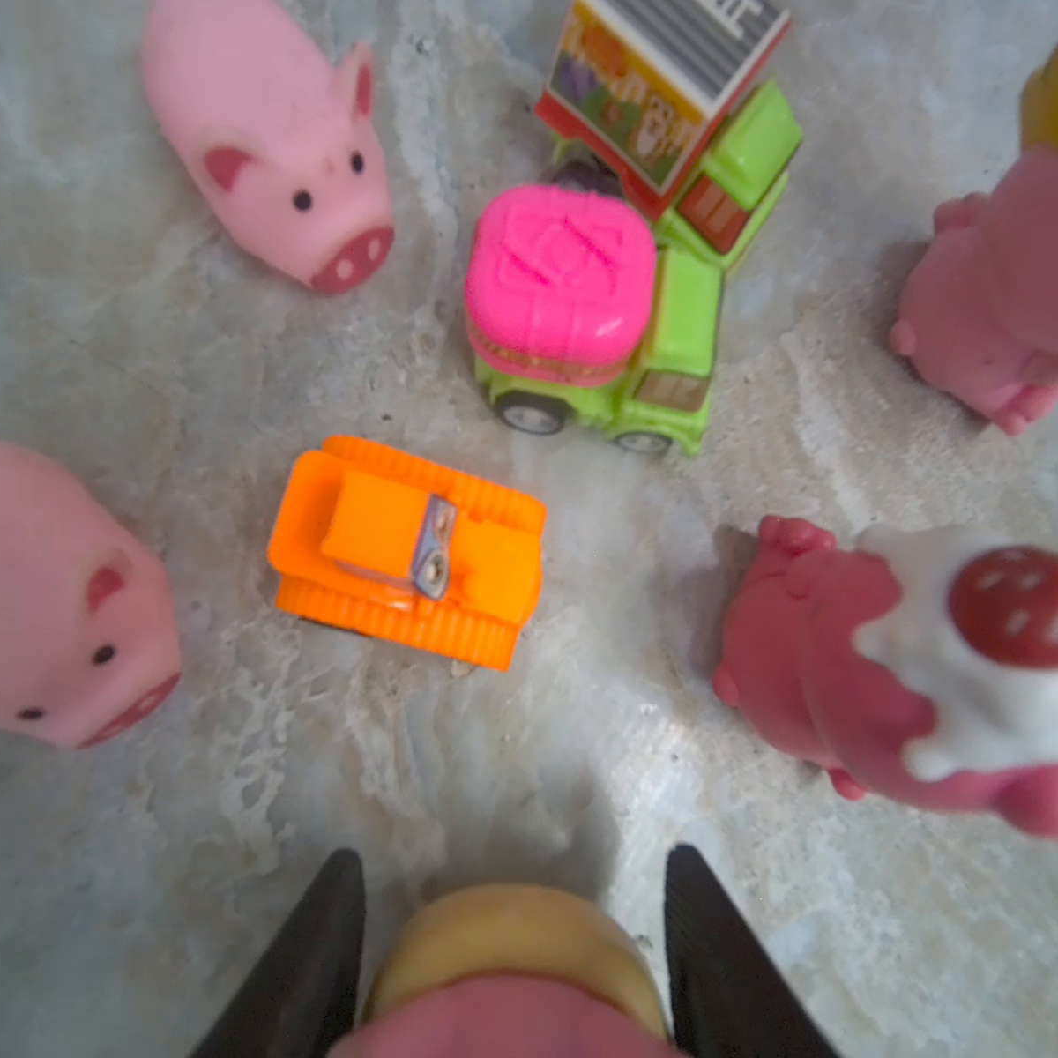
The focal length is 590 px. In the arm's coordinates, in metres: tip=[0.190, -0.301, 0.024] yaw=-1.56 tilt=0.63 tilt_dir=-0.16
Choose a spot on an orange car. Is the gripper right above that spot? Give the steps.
Orange car: at (402, 545)
Going straight down, the gripper lands at: (504, 884)
Offset right in the image ≈ -0.015 m
Offset up in the image ≈ 0.047 m
Image right, in the arm's axes = (cos(yaw), sin(yaw)) = (cos(-1.56), sin(-1.56)) = (0.011, -1.000)
Image up, in the arm's axes = (-sin(yaw), cos(yaw)) = (1.000, 0.011)
Move = offset right * image right + offset up * image up = -0.015 * (0.011, -1.000) + 0.047 * (1.000, 0.011) = (0.047, 0.016) m
New position = tip + move = (0.190, -0.301) + (0.047, 0.016) = (0.237, -0.285) m
Distance to move = sqrt(0.047^2 + 0.016^2) = 0.050 m
Lined up (within 0.02 m)? 0.050 >= 0.02, so no
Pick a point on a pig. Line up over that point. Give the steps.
Pig: at (14, 592)
Going straight down, the gripper lands at: (504, 884)
Offset right in the image ≈ -0.068 m
Offset up in the image ≈ 0.042 m
Image right, in the arm's axes = (cos(yaw), sin(yaw)) = (cos(-1.56), sin(-1.56)) = (0.011, -1.000)
Image up, in the arm's axes = (-sin(yaw), cos(yaw)) = (1.000, 0.011)
Move = offset right * image right + offset up * image up = -0.068 * (0.011, -1.000) + 0.042 * (1.000, 0.011) = (0.041, 0.068) m
New position = tip + move = (0.190, -0.301) + (0.041, 0.068) = (0.231, -0.233) m
Distance to move = sqrt(0.041^2 + 0.068^2) = 0.079 m
Lined up already (within 0.02 m)? 0.079 >= 0.02, so no
